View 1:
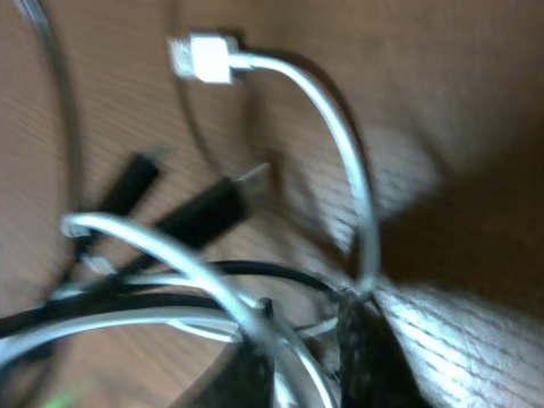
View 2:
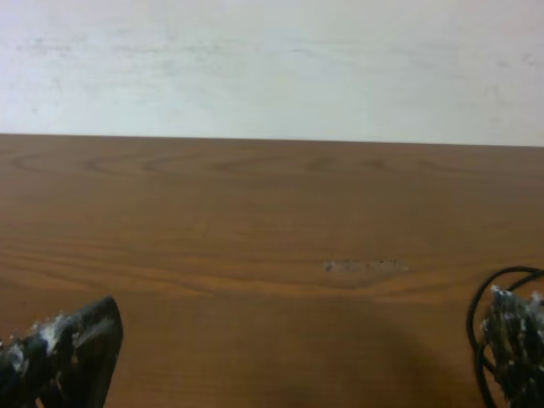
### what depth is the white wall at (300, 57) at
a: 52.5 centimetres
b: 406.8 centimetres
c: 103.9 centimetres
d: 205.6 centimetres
a

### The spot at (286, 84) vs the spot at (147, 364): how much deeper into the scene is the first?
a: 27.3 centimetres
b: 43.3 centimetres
a

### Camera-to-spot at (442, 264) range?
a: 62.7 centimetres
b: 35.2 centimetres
b

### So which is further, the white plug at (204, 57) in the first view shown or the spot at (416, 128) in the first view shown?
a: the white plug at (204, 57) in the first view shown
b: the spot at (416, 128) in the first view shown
a

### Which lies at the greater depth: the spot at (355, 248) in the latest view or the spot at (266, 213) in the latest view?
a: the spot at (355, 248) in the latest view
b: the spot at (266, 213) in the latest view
b

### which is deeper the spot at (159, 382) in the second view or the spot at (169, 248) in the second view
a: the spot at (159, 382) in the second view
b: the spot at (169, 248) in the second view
b

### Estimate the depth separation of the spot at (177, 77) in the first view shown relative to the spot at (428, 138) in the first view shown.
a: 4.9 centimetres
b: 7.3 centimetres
a

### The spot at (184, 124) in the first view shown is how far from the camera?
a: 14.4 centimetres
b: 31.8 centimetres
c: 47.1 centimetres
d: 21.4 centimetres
a

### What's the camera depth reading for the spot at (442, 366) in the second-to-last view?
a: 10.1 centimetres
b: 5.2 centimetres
a

